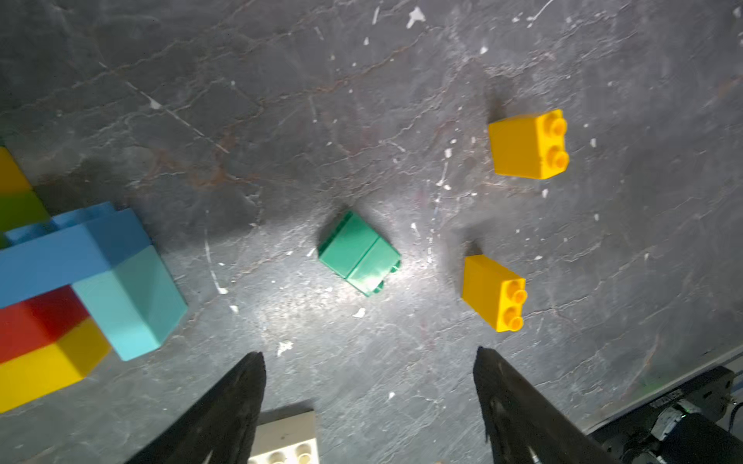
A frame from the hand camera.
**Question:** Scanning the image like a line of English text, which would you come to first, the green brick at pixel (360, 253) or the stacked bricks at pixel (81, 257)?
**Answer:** the stacked bricks

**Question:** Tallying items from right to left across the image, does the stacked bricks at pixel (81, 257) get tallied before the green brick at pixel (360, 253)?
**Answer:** no

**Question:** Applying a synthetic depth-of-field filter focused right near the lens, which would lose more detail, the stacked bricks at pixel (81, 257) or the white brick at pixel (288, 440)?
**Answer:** the white brick

